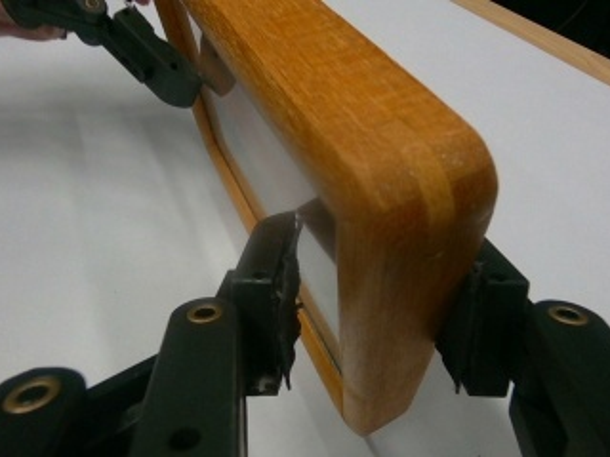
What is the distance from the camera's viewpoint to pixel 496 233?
0.743ft

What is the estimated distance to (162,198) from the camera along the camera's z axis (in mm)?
246

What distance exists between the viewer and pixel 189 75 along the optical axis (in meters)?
0.174

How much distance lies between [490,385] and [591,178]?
24.0 cm

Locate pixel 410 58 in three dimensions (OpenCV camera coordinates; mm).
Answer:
(94, -150, 361)

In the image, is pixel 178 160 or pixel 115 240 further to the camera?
pixel 178 160

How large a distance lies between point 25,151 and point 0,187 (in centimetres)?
3.4

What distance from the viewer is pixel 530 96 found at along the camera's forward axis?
320 mm

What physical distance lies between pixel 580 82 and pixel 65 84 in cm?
41.4

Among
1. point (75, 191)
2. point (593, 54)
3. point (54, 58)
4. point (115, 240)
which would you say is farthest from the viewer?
point (593, 54)

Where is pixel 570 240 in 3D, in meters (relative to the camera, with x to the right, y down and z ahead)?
(0.148, 0.007, 0.223)

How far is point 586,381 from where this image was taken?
5.4 cm

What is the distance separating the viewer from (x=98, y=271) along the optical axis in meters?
0.211

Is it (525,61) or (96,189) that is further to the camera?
(525,61)

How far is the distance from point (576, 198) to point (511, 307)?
0.715 ft

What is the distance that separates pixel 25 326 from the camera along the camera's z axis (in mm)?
191

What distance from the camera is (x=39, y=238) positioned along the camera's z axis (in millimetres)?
224
